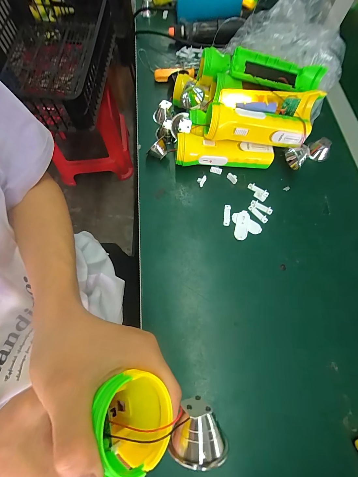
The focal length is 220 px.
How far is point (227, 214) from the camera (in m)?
0.355
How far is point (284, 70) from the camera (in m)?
0.340
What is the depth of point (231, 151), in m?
0.347
